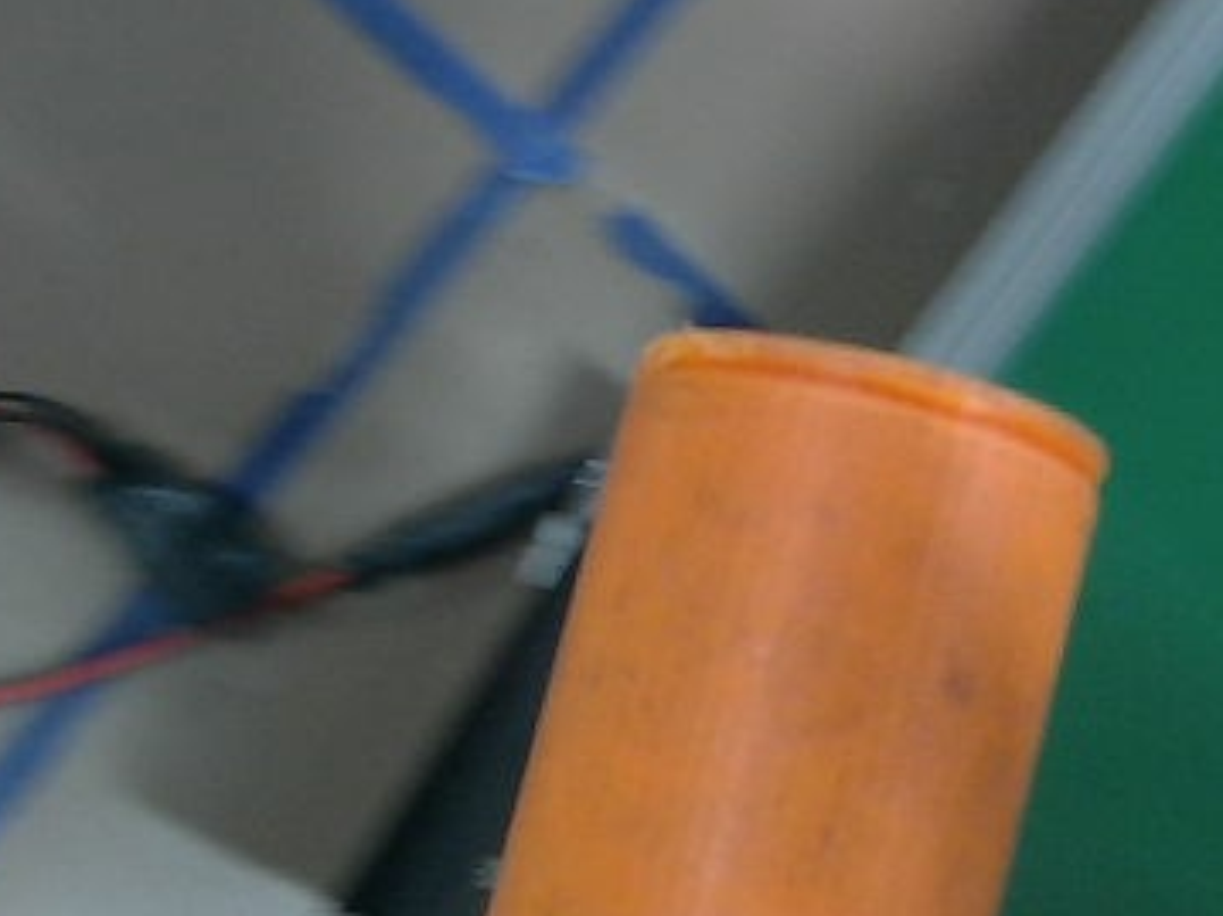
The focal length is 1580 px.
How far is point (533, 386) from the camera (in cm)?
31.9
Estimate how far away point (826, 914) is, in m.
0.133
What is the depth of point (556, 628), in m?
0.277
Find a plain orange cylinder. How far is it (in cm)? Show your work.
Pixel: (778, 744)
Edge pixels: (529, 772), (1004, 892)
Size in the image = √((1004 - 529)² + (892 - 772)²) = 490 px
Actual size ≈ 4.5 cm
Depth = focal length · actual size / size in the image = 1580 · 4.5 / 490 = 14.5 cm
